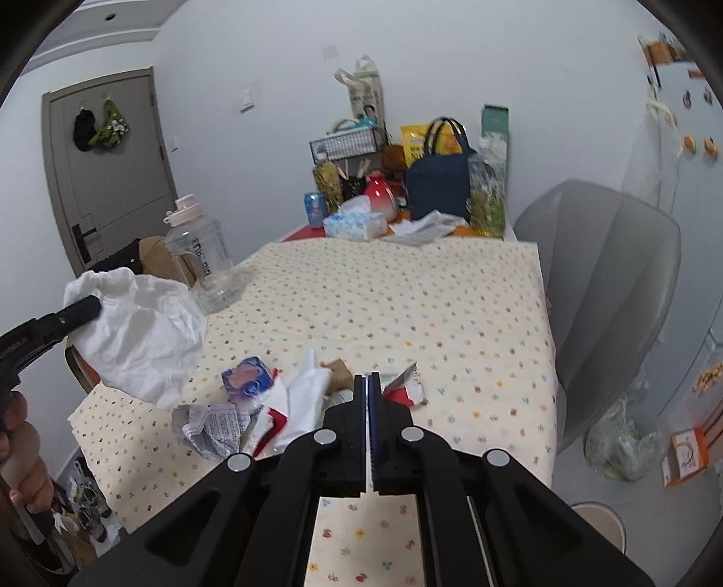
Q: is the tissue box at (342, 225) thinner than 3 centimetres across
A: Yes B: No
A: B
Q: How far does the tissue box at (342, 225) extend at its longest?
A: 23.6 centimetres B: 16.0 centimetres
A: B
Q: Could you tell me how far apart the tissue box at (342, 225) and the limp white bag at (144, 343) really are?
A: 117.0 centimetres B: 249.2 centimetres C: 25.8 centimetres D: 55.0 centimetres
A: D
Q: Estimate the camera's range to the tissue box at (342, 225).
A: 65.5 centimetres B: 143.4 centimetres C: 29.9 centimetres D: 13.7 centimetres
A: A
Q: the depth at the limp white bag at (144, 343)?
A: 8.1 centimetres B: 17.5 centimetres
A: B
